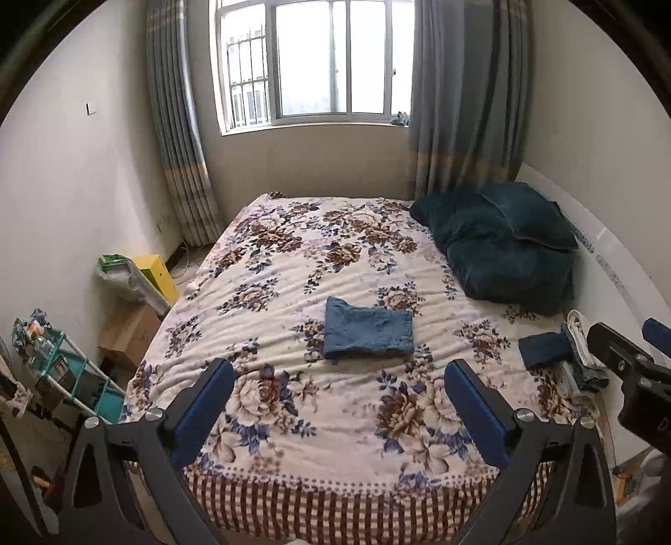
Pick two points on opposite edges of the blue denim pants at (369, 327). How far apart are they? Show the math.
True size ≈ 32.0 cm
Edges: (323, 327), (412, 327)
Apparent size = 412 − 323 = 89 px
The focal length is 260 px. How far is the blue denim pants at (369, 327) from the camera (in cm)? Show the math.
Depth = focal length × true size ÷ apparent size = 260 × 32.0 ÷ 89 = 93.5 cm
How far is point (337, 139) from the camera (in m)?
1.689
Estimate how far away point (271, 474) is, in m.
0.541
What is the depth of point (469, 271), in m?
1.025
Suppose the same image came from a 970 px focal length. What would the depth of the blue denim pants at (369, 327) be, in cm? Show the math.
Depth = focal length × true size ÷ apparent size = 970 × 32.0 ÷ 89 = 348.8 cm
